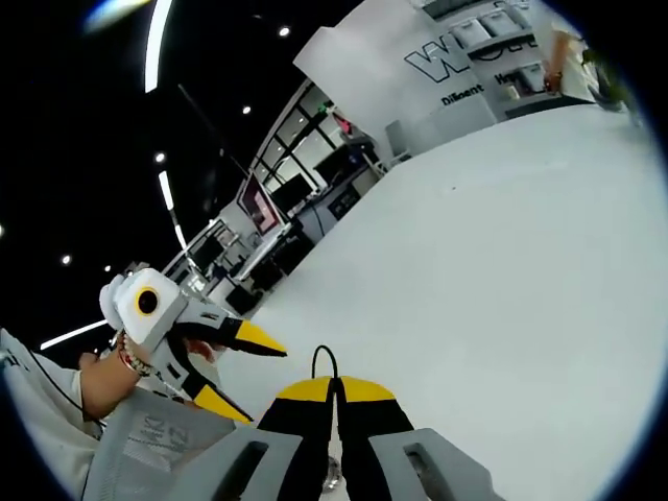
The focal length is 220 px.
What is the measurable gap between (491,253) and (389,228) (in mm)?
274

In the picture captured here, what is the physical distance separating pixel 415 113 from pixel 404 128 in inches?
8.69

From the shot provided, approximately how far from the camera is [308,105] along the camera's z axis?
9.590ft

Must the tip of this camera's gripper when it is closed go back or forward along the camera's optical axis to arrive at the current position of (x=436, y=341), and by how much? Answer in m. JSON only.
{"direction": "forward", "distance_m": 0.061}

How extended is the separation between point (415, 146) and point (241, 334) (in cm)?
227.9

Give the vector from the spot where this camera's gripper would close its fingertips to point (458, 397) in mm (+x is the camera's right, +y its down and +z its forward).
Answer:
(90, 36, 4)

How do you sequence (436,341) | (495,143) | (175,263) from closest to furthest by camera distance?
1. (436,341)
2. (495,143)
3. (175,263)

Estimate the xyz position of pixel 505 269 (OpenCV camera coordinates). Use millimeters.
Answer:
(178, 1, 182)

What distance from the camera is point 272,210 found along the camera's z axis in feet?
2.417

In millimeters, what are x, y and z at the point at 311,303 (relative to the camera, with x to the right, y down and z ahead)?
(-48, 67, 433)

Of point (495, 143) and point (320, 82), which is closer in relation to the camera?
point (495, 143)

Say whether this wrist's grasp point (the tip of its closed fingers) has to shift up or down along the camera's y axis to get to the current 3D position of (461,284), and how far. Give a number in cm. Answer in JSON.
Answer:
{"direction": "up", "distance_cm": 4.5}

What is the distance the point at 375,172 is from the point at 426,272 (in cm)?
241.8

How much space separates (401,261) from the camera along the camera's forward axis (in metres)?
0.336

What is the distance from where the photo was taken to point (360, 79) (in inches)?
65.15

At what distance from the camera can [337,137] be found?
3.131m

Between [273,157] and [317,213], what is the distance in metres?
2.818

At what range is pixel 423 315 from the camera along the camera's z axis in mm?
223

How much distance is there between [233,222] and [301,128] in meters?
2.907

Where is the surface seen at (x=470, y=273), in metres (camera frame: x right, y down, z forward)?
(0.152, 0.005, 0.217)

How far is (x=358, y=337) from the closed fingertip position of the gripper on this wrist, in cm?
14.4

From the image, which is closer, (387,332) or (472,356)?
(472,356)

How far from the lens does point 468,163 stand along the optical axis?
18.08 inches

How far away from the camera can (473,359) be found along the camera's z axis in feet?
0.474

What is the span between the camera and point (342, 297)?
0.371m

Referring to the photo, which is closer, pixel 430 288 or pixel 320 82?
pixel 430 288

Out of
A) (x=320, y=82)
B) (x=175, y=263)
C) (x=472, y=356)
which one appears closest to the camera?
(x=472, y=356)
